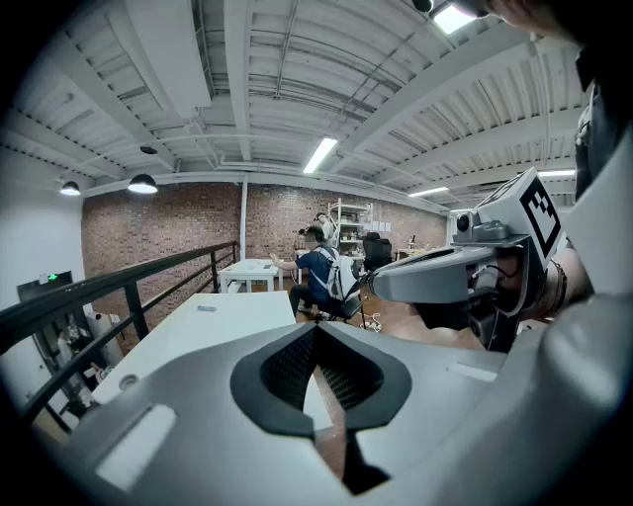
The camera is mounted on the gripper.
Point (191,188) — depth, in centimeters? 280.4 cm
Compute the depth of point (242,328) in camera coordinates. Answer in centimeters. 54.5 cm
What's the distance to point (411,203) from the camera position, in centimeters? 465.2 cm
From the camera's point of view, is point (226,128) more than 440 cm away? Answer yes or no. no
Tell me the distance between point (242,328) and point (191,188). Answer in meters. 4.004 m
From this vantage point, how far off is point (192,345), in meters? 0.387 m
